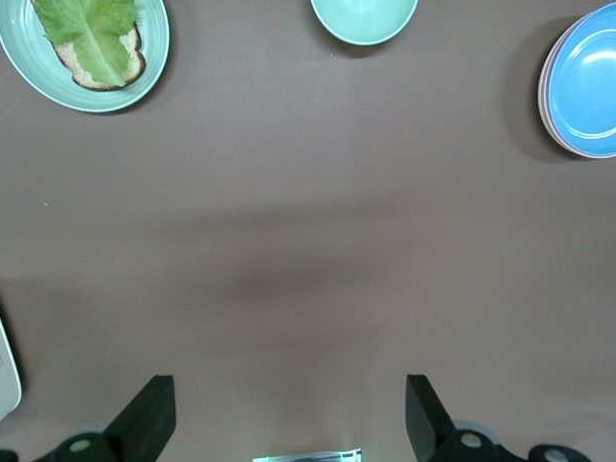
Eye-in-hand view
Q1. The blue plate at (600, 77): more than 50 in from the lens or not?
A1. Nope.

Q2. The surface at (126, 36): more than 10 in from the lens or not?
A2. Yep.

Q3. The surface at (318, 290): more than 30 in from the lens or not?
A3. Nope.

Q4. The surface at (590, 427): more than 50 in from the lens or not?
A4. Nope.

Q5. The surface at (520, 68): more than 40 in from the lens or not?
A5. Nope.

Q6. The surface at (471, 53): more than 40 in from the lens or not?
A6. Nope.

